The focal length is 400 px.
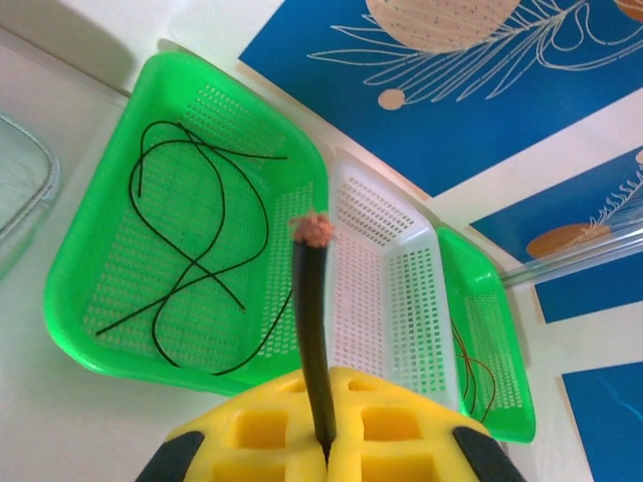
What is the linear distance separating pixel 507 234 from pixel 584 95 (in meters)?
0.348

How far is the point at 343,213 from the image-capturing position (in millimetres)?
673

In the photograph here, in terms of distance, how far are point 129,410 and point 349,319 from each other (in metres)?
0.338

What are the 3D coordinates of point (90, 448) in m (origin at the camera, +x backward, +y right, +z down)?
(-0.335, -0.198, 0.179)

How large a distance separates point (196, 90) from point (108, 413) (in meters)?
0.372

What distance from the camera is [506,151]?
0.618m

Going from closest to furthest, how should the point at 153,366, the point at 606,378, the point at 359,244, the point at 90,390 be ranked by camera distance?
the point at 153,366, the point at 90,390, the point at 359,244, the point at 606,378

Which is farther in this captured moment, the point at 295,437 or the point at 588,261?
the point at 588,261

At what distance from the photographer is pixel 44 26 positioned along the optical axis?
445 mm

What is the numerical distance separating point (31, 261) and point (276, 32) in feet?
1.149

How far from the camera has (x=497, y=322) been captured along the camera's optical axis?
2.719 feet

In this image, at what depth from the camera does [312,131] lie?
1.913ft

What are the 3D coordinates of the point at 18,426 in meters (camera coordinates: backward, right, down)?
(-0.310, -0.241, 0.147)

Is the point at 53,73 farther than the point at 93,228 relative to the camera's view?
Yes

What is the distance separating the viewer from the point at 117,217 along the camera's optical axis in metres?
0.423

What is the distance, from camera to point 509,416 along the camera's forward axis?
73.8 centimetres

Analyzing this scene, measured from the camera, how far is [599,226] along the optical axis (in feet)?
2.612
